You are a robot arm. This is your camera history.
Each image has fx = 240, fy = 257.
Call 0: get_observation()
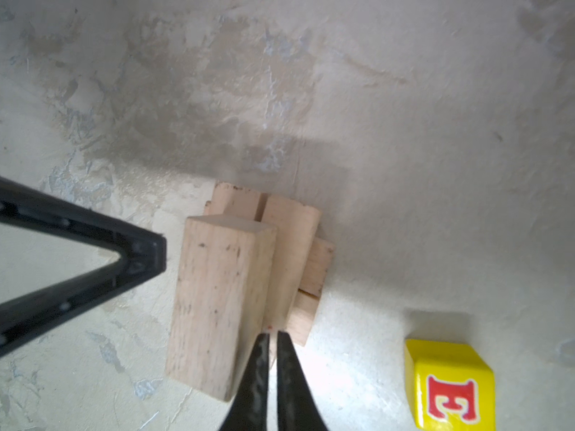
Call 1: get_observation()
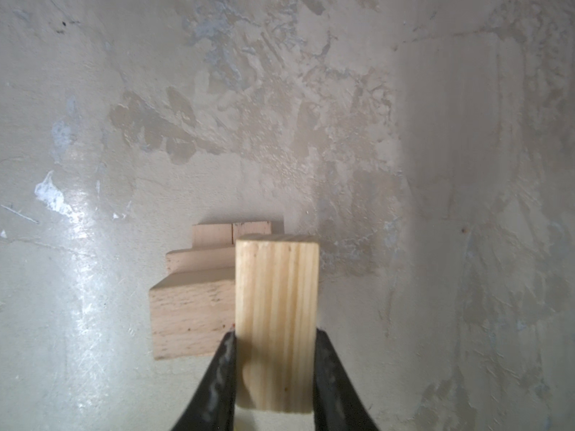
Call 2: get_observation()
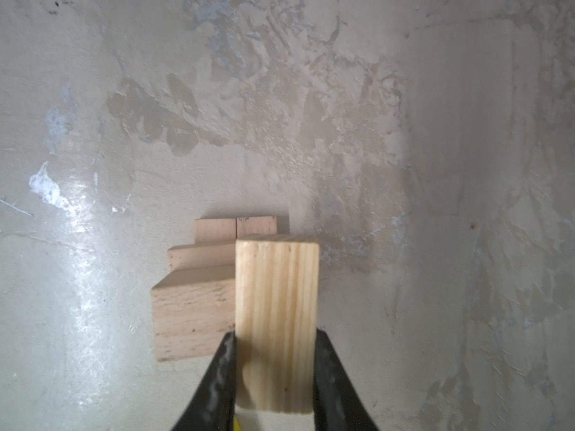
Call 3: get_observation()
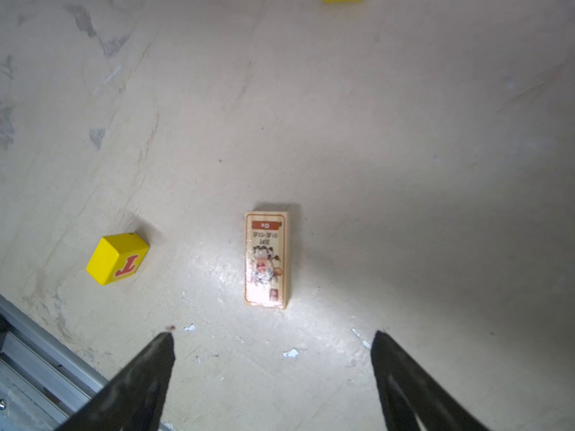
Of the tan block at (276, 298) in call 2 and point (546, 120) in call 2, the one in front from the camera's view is the tan block at (276, 298) in call 2.
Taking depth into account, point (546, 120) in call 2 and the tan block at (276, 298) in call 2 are 0.260 m apart.
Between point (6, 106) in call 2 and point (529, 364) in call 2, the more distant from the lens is point (529, 364) in call 2.
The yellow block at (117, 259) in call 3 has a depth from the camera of 0.164 m.
